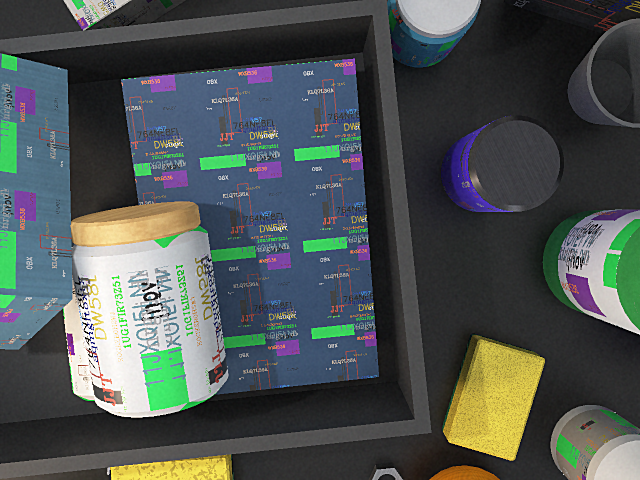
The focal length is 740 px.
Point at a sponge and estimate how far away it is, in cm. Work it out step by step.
Pixel: (492, 397)
Opposite edges: (476, 450), (508, 344)
Size in pixels = √((508 - 476)² + (450 - 344)²) = 111 px
True size ≈ 9.0 cm
Distance from the camera = focal length × true size / size in pixels = 740 × 9.0 / 111 = 60.0 cm
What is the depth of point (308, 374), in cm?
55.7
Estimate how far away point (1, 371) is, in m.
0.63
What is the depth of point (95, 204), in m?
0.62
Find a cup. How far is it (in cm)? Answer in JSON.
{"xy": [610, 78], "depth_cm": 61.7}
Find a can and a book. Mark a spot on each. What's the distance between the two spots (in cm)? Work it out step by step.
Can: pixel (504, 166), depth ≈ 50.2 cm
Book: pixel (269, 211), depth ≈ 53.1 cm
Gap across the image ≈ 16.5 cm
Depth gap = 53.1 - 50.2 = 2.9 cm
Total distance = √(gap across the image² + depth gap²) = √(16.5² + 2.9²) = 16.8 cm
